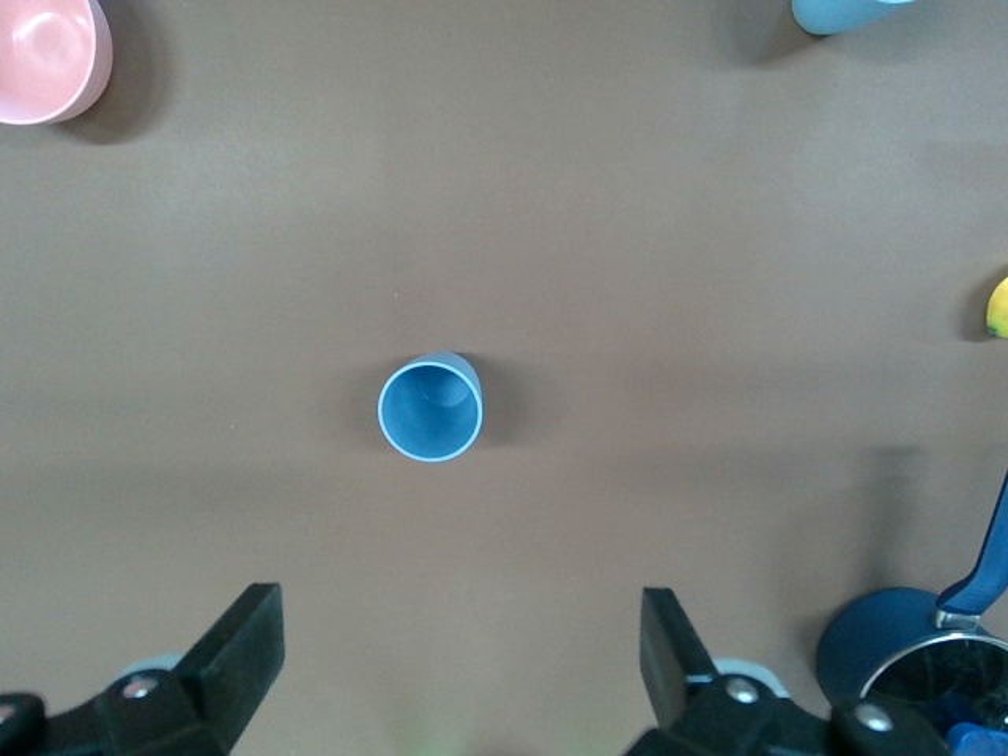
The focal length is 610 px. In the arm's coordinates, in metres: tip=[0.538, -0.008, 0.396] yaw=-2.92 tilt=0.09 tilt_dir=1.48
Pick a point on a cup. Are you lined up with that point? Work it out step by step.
Cup: at (432, 397)
Going straight down, the gripper lands at: (503, 359)
Gap right in the image ≈ -0.065 m
Gap up in the image ≈ -0.035 m
Image right, in the arm's axes = (cos(yaw), sin(yaw)) = (cos(-2.92), sin(-2.92)) = (-0.976, -0.220)
Image up, in the arm's axes = (-sin(yaw), cos(yaw)) = (0.220, -0.976)
Move = gap right × image right + gap up × image up = -0.065 × (-0.976, -0.220) + (-0.035) × (0.220, -0.976) = (0.056, 0.048) m
Target = tip + move = (0.538, -0.008) + (0.056, 0.048) = (0.594, 0.040) m
Distance to move = √(0.056² + 0.048²) = 0.074 m
Lined up (within 0.02 m)? 0.074 ≥ 0.02, so no
